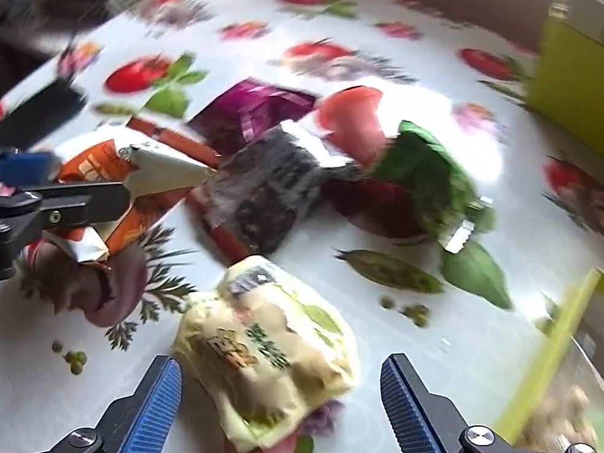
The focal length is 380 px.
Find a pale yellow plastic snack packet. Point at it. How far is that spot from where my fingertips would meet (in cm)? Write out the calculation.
Where the fingertips would meet: pixel (282, 366), depth ≈ 12.9 cm
Pale yellow plastic snack packet: pixel (268, 354), depth ≈ 14.1 cm
Forward = object depth − fingertip depth = 14.1 − 12.9 = 1.2 cm
Right of the fingertips ≈ -0.5 cm
Down from the fingertips ≈ -0.2 cm
Total distance = √(forward² + right² + down²) = √(1.2² + (-0.5)² + (-0.2)²) = 1.3 cm
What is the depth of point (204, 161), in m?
0.173
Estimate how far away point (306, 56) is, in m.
0.303
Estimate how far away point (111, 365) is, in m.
0.161
